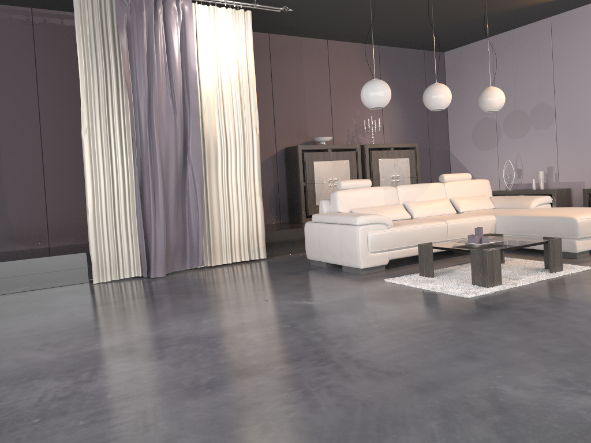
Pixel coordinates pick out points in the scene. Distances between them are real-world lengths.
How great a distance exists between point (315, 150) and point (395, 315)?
4.40 metres

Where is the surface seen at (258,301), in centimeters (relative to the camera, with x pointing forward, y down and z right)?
(378, 78, -27)

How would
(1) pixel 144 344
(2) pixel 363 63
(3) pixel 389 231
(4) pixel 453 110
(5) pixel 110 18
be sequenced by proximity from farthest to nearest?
(4) pixel 453 110 → (2) pixel 363 63 → (5) pixel 110 18 → (3) pixel 389 231 → (1) pixel 144 344

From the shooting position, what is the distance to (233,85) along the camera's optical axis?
5.71 m

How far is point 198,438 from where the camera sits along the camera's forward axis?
176cm

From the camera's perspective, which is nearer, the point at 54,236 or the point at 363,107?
the point at 54,236

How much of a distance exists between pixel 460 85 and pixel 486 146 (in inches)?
46.4

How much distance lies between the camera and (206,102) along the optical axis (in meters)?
5.54

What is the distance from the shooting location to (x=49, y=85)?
19.1ft

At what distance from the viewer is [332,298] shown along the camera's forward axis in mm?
3728

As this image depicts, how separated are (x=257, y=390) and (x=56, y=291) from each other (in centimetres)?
329

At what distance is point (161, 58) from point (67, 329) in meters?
2.90

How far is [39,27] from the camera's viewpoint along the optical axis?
5770 millimetres

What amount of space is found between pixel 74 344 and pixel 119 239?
2.20 m

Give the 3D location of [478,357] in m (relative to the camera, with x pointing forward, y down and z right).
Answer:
(2.36, 0.74, 0.85)

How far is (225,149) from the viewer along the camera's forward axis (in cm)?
563

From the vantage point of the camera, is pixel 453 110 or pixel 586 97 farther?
pixel 453 110

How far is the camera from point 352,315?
3.23 metres

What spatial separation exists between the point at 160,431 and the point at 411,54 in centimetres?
790

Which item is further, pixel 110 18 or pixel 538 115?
pixel 538 115

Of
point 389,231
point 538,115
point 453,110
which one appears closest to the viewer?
point 389,231

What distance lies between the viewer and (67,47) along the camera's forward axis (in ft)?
19.4

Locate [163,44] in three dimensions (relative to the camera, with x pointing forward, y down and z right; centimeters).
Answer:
(517, -154, -133)
